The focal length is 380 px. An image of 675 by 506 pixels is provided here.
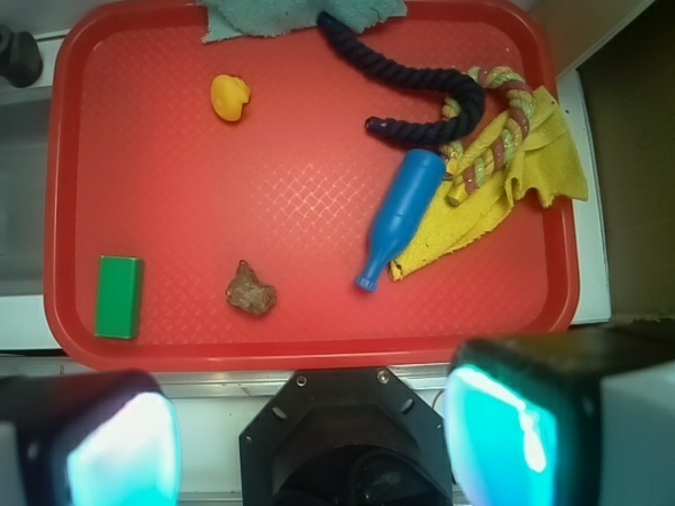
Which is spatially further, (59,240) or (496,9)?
(496,9)

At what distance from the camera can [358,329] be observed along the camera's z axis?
0.958 feet

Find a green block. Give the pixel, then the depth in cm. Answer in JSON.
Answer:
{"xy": [118, 295], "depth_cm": 26.7}

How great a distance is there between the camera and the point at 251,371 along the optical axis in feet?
0.925

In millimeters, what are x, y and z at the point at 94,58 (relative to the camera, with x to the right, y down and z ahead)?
(-205, -166, 297)

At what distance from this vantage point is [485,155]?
0.298 meters

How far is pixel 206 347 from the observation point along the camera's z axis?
278 mm

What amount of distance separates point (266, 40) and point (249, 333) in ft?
0.789

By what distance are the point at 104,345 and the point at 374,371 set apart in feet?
0.669

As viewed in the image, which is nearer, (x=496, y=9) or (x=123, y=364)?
(x=123, y=364)

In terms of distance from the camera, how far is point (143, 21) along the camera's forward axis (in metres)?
0.299

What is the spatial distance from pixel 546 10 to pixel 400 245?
24.6 centimetres

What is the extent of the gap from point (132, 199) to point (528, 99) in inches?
12.72

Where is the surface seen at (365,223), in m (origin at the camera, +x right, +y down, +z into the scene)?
(0.022, -0.023, 0.300)

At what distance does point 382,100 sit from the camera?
12.26 inches

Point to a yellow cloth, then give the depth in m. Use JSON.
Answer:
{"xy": [504, 187], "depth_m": 0.302}

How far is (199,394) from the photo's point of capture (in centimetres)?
27.8

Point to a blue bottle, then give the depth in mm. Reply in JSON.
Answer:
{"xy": [399, 216], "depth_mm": 282}

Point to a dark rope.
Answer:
(426, 78)

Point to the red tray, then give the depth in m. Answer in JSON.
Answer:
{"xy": [171, 187], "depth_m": 0.291}

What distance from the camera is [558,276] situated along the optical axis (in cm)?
30.3

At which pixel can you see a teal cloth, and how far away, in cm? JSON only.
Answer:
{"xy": [297, 6], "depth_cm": 28.7}
